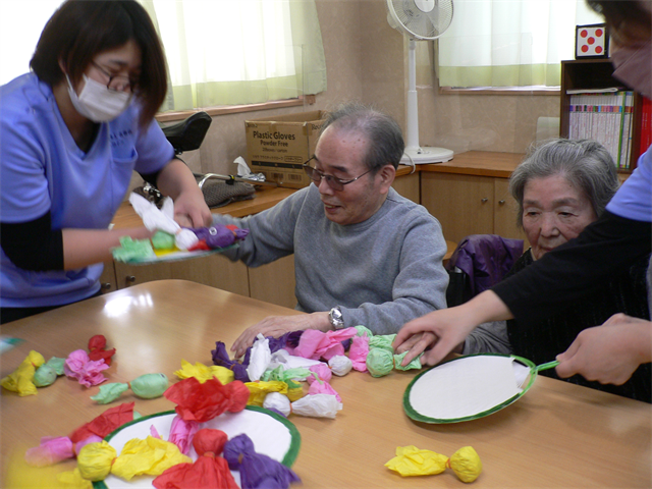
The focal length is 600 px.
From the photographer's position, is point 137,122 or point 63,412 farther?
point 137,122

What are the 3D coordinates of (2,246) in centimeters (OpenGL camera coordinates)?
(-67, 0, -125)

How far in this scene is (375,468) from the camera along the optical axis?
0.90 metres

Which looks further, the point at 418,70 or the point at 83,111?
the point at 418,70

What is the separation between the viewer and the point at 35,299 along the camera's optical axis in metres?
1.52

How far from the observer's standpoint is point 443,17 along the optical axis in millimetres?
3119

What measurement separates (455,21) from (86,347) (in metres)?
2.96

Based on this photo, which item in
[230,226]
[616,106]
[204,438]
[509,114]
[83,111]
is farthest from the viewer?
[509,114]

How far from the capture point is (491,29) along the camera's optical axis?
3432 mm

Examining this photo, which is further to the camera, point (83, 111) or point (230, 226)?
point (230, 226)

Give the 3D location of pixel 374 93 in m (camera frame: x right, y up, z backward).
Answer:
(0.31, 0.98, -3.90)

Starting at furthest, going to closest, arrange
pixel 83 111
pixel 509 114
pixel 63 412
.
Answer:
pixel 509 114
pixel 83 111
pixel 63 412

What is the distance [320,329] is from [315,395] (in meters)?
0.34

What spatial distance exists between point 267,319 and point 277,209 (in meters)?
0.57

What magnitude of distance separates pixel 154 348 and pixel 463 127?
9.35 ft

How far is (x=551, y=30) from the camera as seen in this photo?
3.23 metres

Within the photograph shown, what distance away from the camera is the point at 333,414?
3.41 feet

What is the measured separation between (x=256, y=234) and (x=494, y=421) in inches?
41.8

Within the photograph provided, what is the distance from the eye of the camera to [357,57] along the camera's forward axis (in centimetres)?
385

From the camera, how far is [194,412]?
0.96m

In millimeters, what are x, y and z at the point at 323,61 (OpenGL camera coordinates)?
(-15, 1073, -3537)

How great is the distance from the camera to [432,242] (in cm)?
156

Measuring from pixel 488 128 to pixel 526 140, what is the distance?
0.81ft
